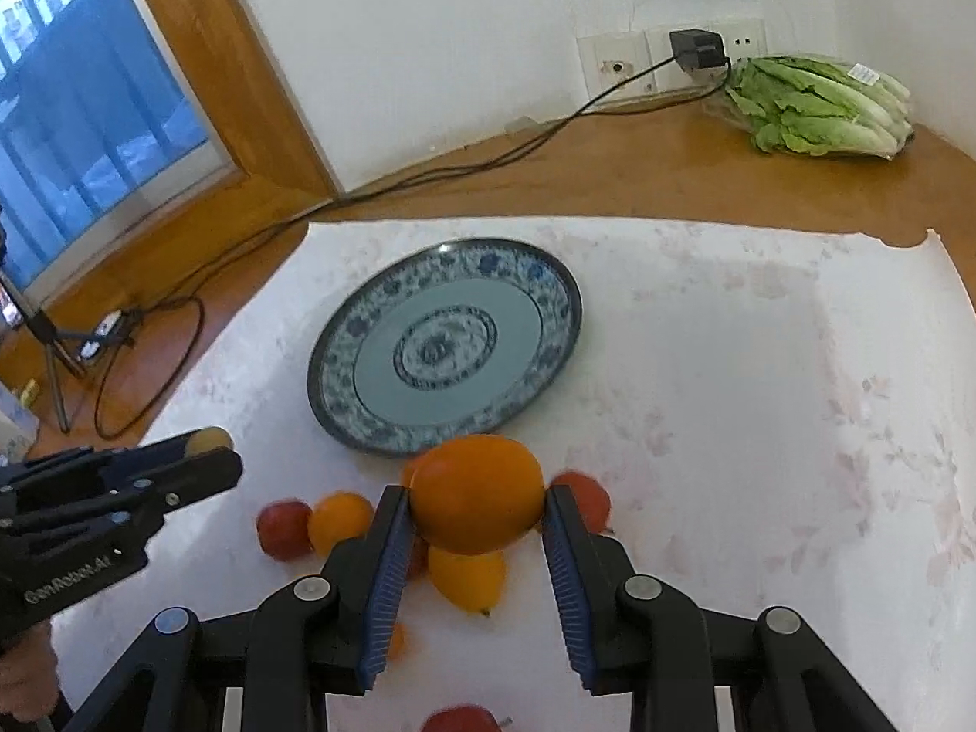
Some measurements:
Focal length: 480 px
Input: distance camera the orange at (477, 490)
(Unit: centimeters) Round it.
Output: 11 cm.
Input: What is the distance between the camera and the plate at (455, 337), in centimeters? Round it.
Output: 30 cm.
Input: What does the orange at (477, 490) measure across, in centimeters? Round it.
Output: 3 cm.
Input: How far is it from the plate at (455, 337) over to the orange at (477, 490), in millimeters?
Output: 193 mm.
